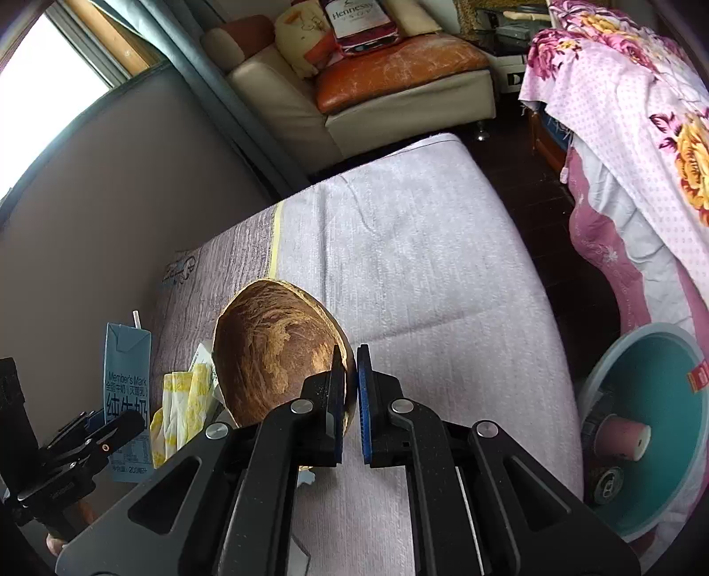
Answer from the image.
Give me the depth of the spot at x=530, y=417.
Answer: Roughly 13.8 cm from the viewpoint.
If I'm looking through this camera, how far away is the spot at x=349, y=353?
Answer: 11.5 cm or so.
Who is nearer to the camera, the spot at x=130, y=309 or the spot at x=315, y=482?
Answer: I'd say the spot at x=315, y=482.
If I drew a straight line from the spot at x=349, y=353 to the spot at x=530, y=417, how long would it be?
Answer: Looks like 13.7 cm.
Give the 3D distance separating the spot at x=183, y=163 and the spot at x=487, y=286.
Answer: roughly 87.9 cm
